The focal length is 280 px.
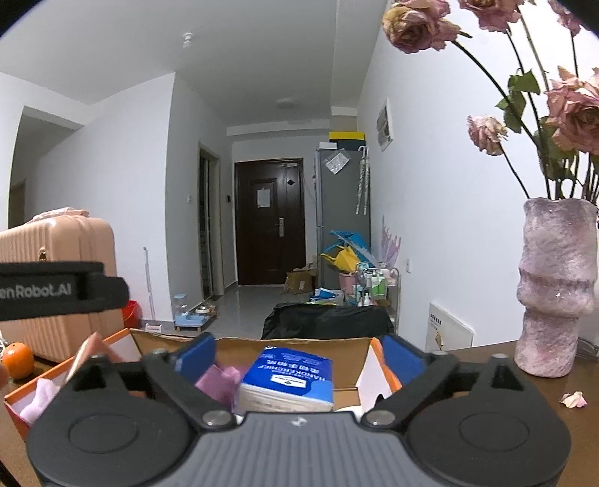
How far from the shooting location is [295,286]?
410.0 cm

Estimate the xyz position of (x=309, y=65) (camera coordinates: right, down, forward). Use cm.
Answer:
(9.7, -218.8, 238.4)

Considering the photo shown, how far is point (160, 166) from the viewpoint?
2338mm

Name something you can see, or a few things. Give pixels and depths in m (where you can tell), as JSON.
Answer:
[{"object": "blue handkerchief pack", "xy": [288, 378], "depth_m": 0.156}, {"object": "scrunchie", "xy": [218, 380]}, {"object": "purple vase", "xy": [558, 289]}, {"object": "box", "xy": [169, 341], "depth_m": 0.326}, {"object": "fallen petal", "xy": [573, 398]}]

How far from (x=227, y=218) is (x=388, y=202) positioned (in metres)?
2.944

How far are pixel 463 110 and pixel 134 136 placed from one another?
290.0cm

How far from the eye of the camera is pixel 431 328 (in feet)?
3.910

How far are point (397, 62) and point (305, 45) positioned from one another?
1.176 m

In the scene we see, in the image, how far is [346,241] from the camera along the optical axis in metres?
2.206

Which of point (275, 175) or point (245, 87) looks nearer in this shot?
point (245, 87)

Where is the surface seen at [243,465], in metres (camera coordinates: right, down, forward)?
(-0.010, 0.036, 0.041)

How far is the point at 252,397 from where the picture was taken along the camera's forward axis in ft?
0.458

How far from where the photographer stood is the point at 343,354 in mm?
307

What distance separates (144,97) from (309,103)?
7.270 ft

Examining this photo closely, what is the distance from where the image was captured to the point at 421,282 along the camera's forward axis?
1409 millimetres

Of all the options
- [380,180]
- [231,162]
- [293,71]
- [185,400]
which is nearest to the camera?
[185,400]

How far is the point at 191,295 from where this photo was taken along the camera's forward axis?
120.08 inches

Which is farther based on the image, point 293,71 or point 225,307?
point 225,307
